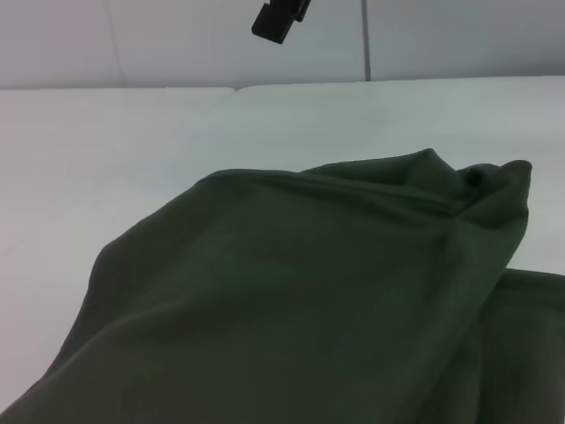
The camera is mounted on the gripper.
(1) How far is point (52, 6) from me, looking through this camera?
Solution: 33.3 inches
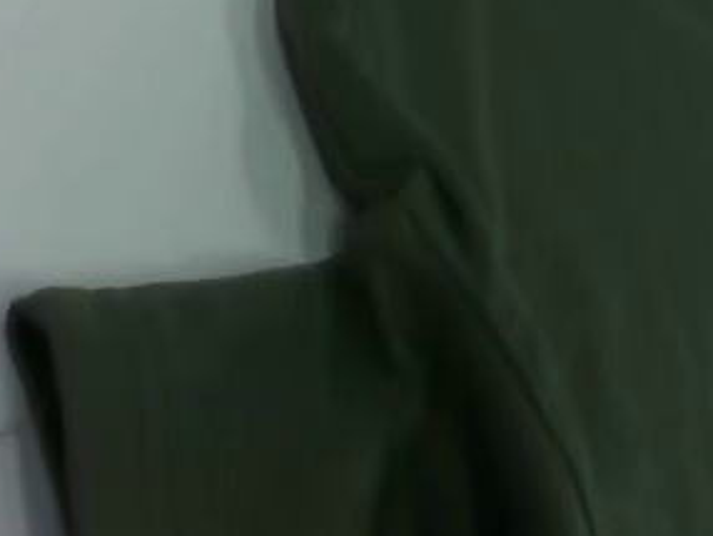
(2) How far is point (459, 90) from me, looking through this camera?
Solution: 12.5 inches
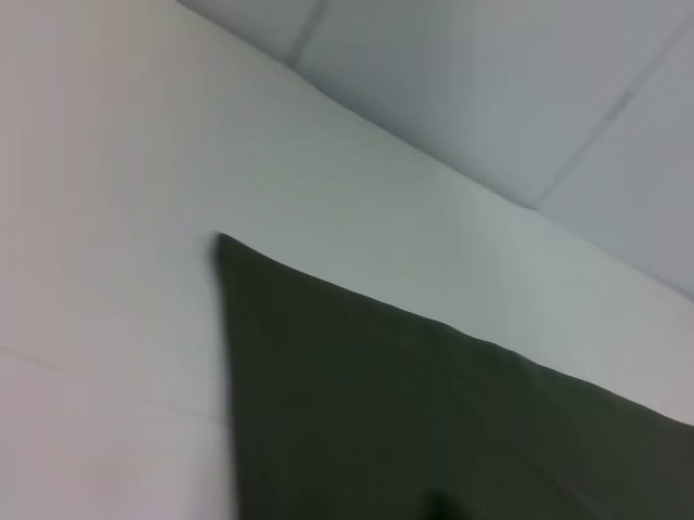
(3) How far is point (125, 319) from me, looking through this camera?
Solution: 12.6 inches
